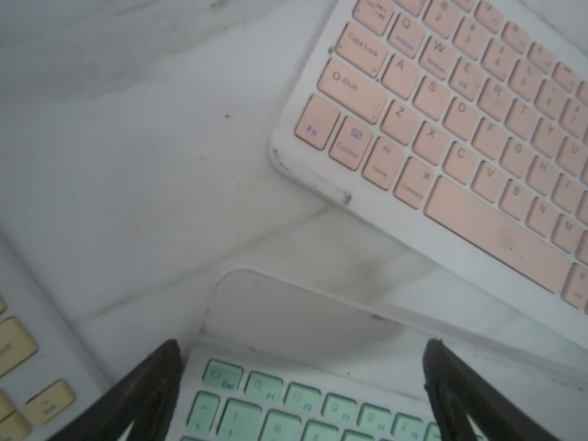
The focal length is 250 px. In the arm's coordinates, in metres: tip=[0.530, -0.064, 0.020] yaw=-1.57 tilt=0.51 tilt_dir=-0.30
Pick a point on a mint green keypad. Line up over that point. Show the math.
Mint green keypad: pixel (239, 423)
Where the gripper would land: (301, 344)
Error right in the picture ≈ -0.025 m
Error up in the picture ≈ -0.028 m
Picture right, in the arm's axes = (cos(yaw), sin(yaw)) = (cos(-1.57), sin(-1.57)) = (0.001, -1.000)
Picture up, in the arm's axes = (-sin(yaw), cos(yaw)) = (1.000, 0.001)
Move = error right × picture right + error up × picture up = -0.025 × (0.001, -1.000) + (-0.028) × (1.000, 0.001) = (-0.028, 0.025) m
Target = tip + move = (0.530, -0.064) + (-0.028, 0.025) = (0.502, -0.039) m
Distance to move = √((-0.028)² + 0.025²) = 0.038 m
Already lined up (within 0.02 m)? 0.038 ≥ 0.02, so no
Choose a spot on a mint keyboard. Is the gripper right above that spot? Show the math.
Mint keyboard: pixel (269, 408)
Where the gripper would land: (301, 344)
Error right in the picture ≈ -0.014 m
Error up in the picture ≈ -0.024 m
Picture right, in the arm's axes = (cos(yaw), sin(yaw)) = (cos(-1.57), sin(-1.57)) = (0.001, -1.000)
Picture up, in the arm's axes = (-sin(yaw), cos(yaw)) = (1.000, 0.001)
Move = error right × picture right + error up × picture up = -0.014 × (0.001, -1.000) + (-0.024) × (1.000, 0.001) = (-0.024, 0.014) m
Target = tip + move = (0.530, -0.064) + (-0.024, 0.014) = (0.506, -0.050) m
Distance to move = √((-0.024)² + 0.014²) = 0.028 m
Lined up (within 0.02 m)? 0.028 ≥ 0.02, so no
